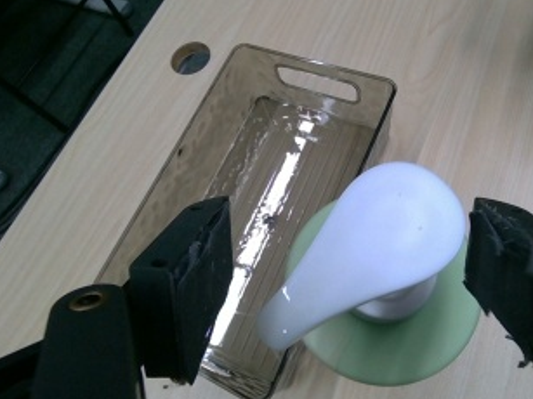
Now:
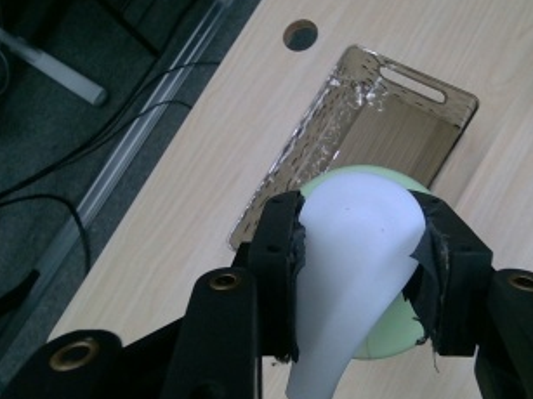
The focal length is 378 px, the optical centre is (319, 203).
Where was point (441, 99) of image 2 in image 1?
[354, 96]
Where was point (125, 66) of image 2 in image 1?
[30, 146]
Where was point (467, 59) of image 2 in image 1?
[379, 61]
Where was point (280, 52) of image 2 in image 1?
[169, 78]
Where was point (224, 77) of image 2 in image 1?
[102, 111]
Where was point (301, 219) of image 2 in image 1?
moved
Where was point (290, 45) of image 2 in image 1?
[180, 71]
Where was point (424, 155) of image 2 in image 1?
[347, 167]
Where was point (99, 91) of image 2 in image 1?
out of view
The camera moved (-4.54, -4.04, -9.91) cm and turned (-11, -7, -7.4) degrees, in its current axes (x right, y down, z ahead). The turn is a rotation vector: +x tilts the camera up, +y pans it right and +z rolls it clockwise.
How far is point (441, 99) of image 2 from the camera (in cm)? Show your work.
Match in image 1: (354, 96)
Lens distortion: small
Without the rotation = (354, 96) rotated by (11, 7, 7.4) degrees = (426, 18)
Parallax in y = 18 - 99 = -81 px
Pixels from centre = 18 - 203 = -185 px
Depth = (focal length * move down - pixels from centre * move ahead) / parallax = (378 * (-4.04) - (-185) * (-9.91)) / (-81) = (-1527.12 - 1833.35) / (-81) = -3360.47 / (-81) = 41.5 cm
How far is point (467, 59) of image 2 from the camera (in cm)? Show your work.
Match in image 1: (379, 61)
Lens distortion: small
Without the rotation = (379, 61) rotated by (11, 7, 7.4) degrees = (462, -22)
Parallax in y = -22 - 59 = -81 px
Pixels from centre = -22 - 203 = -225 px
Depth = (focal length * move down - pixels from centre * move ahead) / parallax = (378 * (-4.04) - (-225) * (-9.91)) / (-81) = (-1527.12 - 2229.75) / (-81) = -3756.87 / (-81) = 46.4 cm
